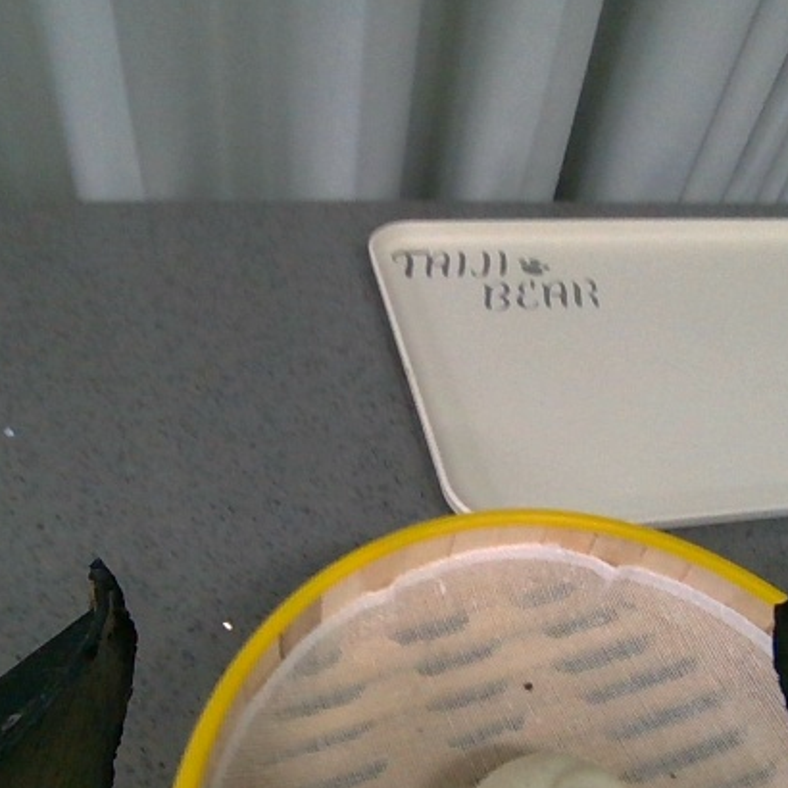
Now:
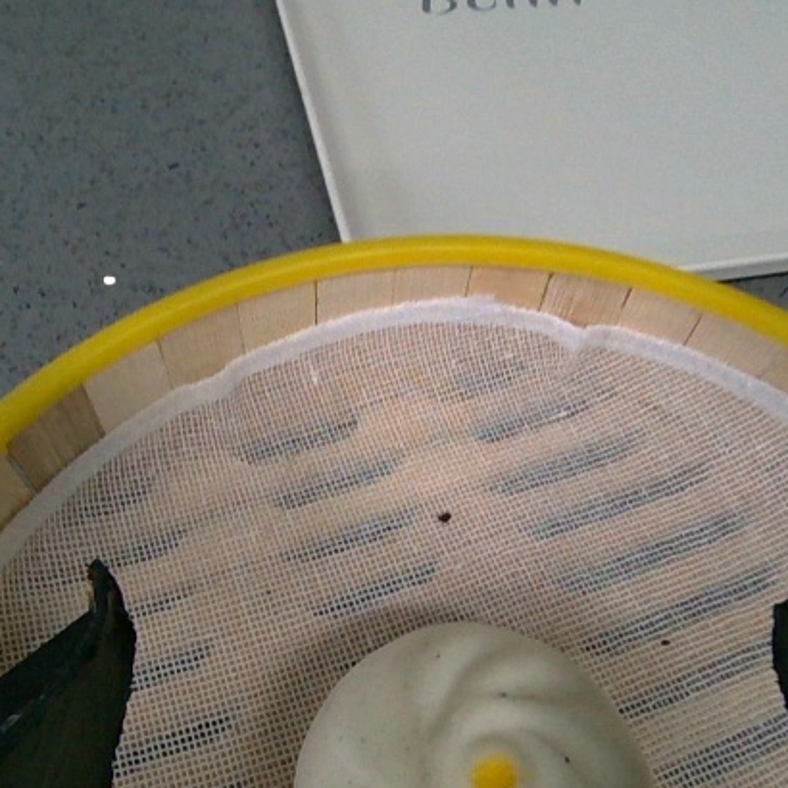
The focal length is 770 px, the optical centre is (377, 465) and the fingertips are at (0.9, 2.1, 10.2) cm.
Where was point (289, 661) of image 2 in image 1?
[436, 776]
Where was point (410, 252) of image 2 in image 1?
[509, 519]
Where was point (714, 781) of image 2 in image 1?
out of view
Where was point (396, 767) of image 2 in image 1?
out of view
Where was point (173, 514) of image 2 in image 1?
[356, 675]
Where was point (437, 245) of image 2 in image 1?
[525, 515]
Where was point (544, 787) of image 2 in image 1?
out of view
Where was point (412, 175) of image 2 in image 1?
[483, 433]
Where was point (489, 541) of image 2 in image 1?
[558, 704]
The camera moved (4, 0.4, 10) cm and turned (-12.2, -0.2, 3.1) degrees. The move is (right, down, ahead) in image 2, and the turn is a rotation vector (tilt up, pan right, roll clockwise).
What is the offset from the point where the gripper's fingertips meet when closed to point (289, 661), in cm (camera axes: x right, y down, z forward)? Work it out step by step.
Same point in image 1: (436, 776)
Lens distortion: small
Without the rotation = (436, 776) rotated by (12.2, 0.2, -3.1) degrees = (447, 595)
Disparity in x = 447 - 289 = 158 px
Pixels from centre = 447 - 377 = 70 px
Depth = (focal length × move right - pixels from centre × move ahead) / disparity = (770 × 4 - 70 × 10) / 158 = (3080 - 700) / 158 = 2380 / 158 = 15.1 cm
Right of the camera = (x - centre x) × depth / focal length = (289 - 377) × 15.1 / 770 = -1.7 cm
Down from the camera = (y - centre y) × depth / focal length = (661 - 465) × 15.1 / 770 = 3.8 cm
From the fingertips = (right, down, depth) - fingertips = (-1.7, 3.8, 15.1) - (0.9, 2.1, 10.2) = (-2.6, 1.7, 4.9) cm
Between the fingers? no
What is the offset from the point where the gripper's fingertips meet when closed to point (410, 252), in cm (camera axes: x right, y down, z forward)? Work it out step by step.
Same point in image 1: (509, 519)
Lens distortion: small
Without the rotation = (509, 519) rotated by (12.2, 0.2, -3.1) degrees = (511, 347)
Disparity in x = 511 - 410 = 101 px
Pixels from centre = 511 - 377 = 134 px
Depth = (focal length × move right - pixels from centre × move ahead) / disparity = (770 × 4 - 134 × 10) / 101 = (3080 - 1340) / 101 = 1740 / 101 = 17.2 cm
Right of the camera = (x - centre x) × depth / focal length = (410 - 377) × 17.2 / 770 = 0.7 cm
Down from the camera = (y - centre y) × depth / focal length = (252 - 465) × 17.2 / 770 = -4.8 cm
From the fingertips = (right, down, depth) - fingertips = (0.7, -4.8, 17.2) - (0.9, 2.1, 10.2) = (-0.2, -6.9, 7.0) cm
Between the fingers? no
